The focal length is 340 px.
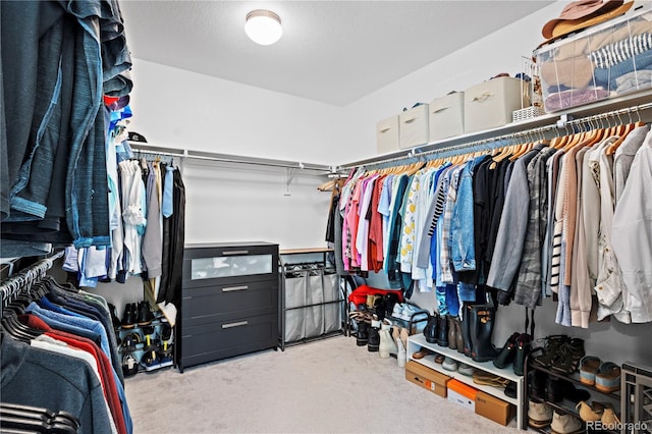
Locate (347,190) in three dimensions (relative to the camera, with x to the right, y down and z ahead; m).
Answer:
(0.20, -0.24, 3.05)

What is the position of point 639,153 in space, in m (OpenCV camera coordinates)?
(1.29, -0.26, 1.40)

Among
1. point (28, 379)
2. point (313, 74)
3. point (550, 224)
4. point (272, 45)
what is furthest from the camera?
point (313, 74)

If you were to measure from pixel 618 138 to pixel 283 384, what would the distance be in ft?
8.28

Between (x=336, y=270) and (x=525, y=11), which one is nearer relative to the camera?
(x=525, y=11)

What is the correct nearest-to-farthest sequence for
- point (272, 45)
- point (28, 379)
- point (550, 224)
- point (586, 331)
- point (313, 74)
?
1. point (28, 379)
2. point (550, 224)
3. point (586, 331)
4. point (272, 45)
5. point (313, 74)

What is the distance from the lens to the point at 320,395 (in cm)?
238

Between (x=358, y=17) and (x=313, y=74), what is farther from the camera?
(x=313, y=74)

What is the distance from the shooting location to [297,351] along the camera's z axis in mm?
3170

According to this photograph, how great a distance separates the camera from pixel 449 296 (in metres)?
2.19

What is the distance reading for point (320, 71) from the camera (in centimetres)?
325

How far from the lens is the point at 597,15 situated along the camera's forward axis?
165cm

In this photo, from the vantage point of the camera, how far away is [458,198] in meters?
2.01

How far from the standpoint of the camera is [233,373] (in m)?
2.72

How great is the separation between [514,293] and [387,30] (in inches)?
79.7

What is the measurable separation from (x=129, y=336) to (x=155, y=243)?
83 cm

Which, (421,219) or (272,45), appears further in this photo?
(272,45)

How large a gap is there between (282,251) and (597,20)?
9.21 feet

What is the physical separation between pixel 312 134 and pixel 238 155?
1130mm

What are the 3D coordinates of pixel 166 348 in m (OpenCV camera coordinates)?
(-1.33, 1.10, 2.82)

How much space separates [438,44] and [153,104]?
2555mm

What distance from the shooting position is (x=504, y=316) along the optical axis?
249 centimetres

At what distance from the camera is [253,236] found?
3600 mm
